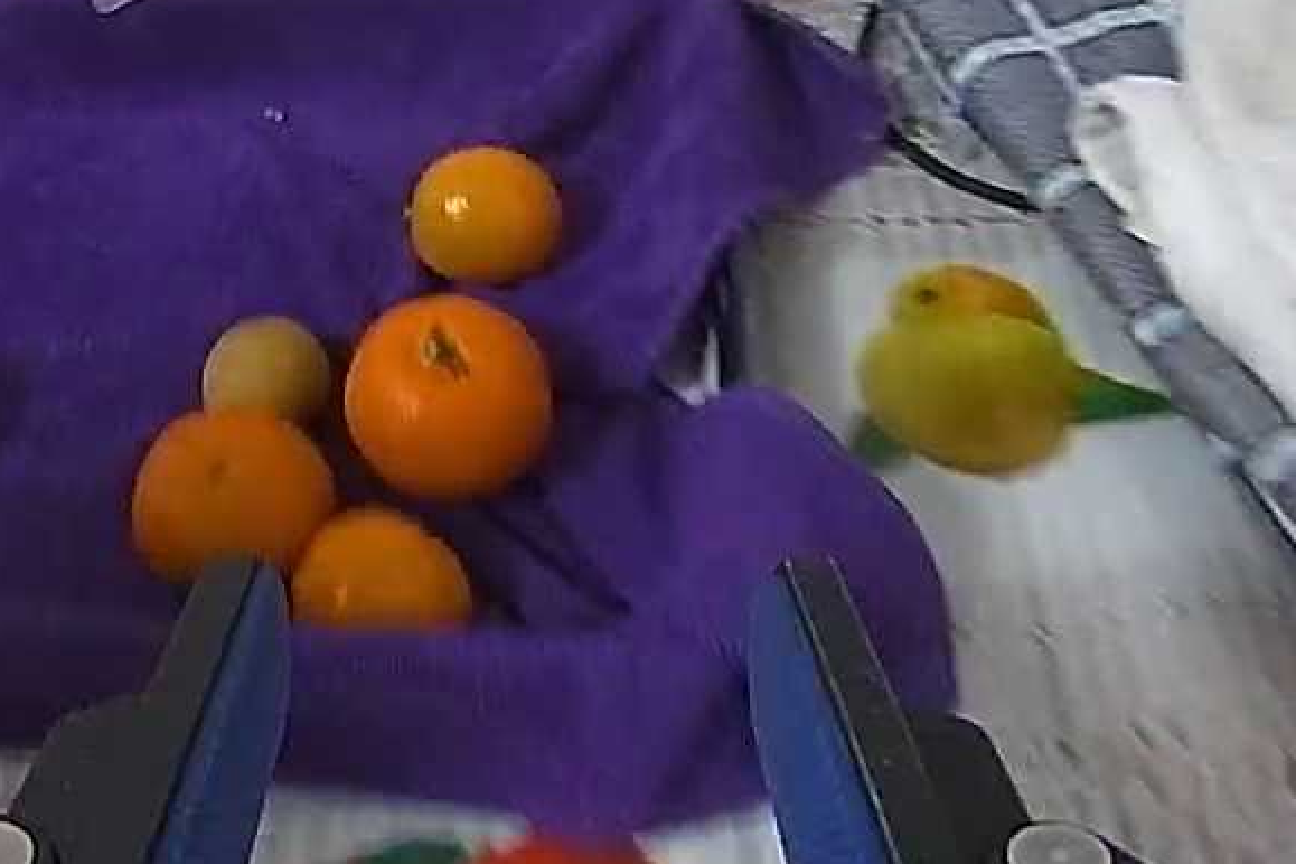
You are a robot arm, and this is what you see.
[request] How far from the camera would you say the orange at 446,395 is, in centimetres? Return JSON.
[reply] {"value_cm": 26.5}
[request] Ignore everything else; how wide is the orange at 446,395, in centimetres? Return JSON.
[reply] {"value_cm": 4.1}
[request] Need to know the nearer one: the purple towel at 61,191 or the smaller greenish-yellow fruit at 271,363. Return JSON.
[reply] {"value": "smaller greenish-yellow fruit"}
